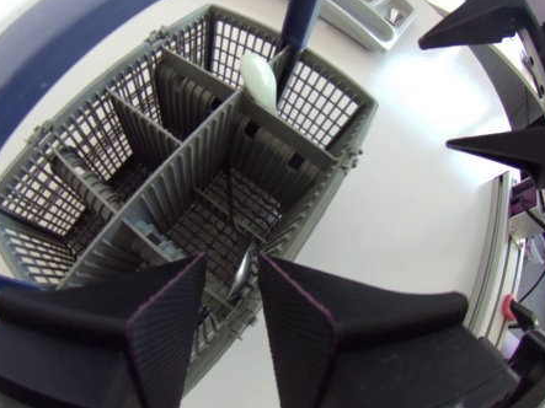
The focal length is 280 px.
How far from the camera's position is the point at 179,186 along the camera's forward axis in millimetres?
174

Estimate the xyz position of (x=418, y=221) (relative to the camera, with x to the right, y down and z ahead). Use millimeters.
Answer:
(176, 23, 302)

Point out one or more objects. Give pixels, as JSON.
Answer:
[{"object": "metal utensil", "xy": [242, 272]}]

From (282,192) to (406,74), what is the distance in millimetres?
336

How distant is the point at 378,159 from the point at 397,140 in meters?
0.05

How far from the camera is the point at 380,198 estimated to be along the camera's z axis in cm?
29.6

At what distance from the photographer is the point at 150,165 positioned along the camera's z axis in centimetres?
21.7

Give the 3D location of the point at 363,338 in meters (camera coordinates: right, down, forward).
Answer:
(0.015, 0.022, 0.040)

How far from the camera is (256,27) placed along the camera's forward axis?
0.587 ft

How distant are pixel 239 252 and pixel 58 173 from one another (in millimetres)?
152

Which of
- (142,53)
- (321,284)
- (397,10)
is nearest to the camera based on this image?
(321,284)

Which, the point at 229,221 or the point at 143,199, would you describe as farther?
the point at 229,221

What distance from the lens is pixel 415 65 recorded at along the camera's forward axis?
40.5cm

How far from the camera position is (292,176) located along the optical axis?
0.663ft

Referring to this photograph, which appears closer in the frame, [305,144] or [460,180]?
[305,144]

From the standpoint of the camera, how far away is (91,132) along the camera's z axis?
0.516 feet

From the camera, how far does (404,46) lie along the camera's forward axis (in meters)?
0.42

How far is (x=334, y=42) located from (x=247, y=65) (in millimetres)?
289
